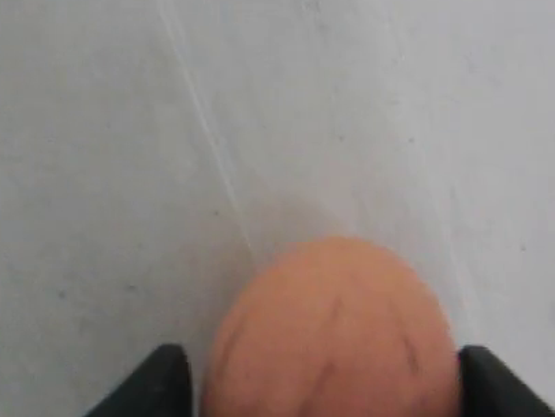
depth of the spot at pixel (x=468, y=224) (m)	0.141
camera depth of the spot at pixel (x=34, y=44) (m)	0.118
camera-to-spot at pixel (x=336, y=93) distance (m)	0.131
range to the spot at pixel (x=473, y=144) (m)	0.139
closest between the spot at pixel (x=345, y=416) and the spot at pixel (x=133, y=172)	spot at pixel (x=345, y=416)
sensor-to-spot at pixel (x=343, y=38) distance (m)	0.129
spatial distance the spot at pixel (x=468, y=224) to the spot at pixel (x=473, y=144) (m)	0.017
